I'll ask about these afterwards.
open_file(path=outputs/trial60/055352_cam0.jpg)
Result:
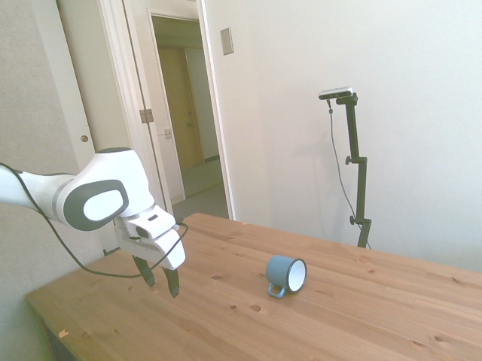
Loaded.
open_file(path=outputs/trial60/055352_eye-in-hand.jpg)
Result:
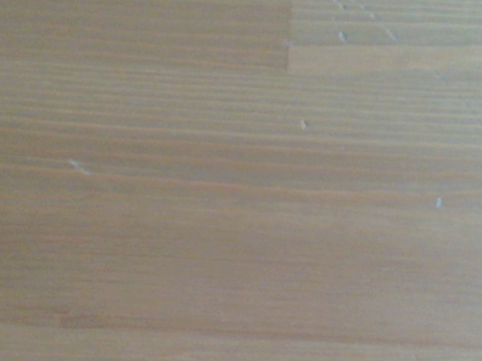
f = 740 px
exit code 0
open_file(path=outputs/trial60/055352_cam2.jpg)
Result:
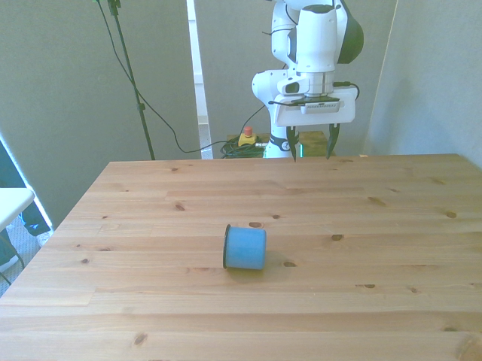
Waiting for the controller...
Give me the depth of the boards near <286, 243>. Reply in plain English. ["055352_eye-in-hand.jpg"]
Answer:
24.7 cm from the camera.
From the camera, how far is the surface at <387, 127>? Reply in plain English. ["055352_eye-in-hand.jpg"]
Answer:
It's about 25.3 cm away.
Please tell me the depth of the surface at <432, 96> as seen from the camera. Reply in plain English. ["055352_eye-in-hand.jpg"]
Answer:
It's 25.4 cm away.
